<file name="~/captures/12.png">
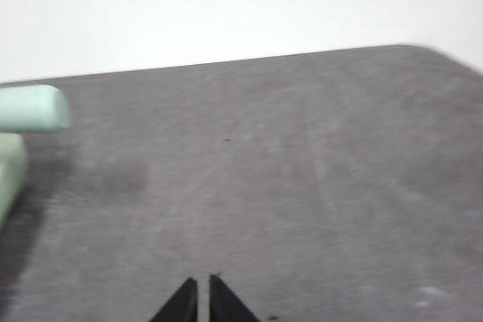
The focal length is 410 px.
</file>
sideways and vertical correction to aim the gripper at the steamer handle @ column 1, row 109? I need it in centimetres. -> Translate 12.7 centimetres left and 2.8 centimetres up.
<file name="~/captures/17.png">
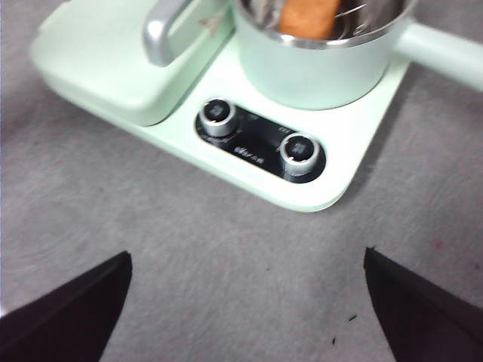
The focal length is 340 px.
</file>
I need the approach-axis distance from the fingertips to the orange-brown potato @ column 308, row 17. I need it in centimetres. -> Looks like 21.2 centimetres.
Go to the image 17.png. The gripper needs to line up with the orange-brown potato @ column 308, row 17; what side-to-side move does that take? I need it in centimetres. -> Probably 5.1 centimetres right.
